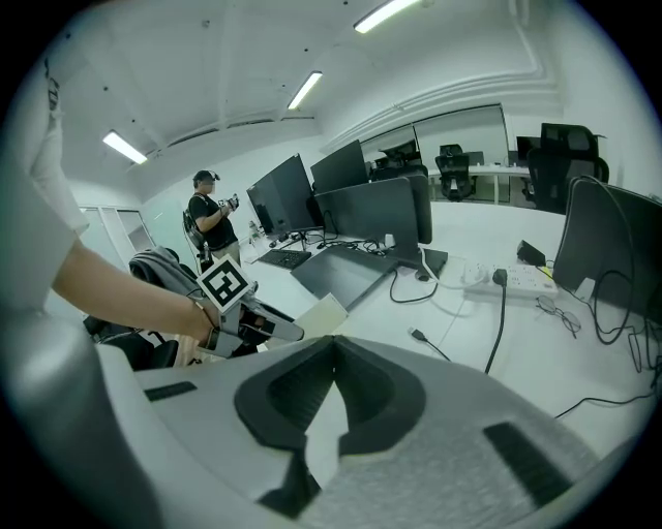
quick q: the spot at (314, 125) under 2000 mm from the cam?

No.

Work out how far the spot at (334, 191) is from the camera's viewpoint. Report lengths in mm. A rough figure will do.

694

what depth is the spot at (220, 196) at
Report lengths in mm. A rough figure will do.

3127

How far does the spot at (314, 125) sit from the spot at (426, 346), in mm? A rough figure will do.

5842

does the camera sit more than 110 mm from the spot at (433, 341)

Yes.

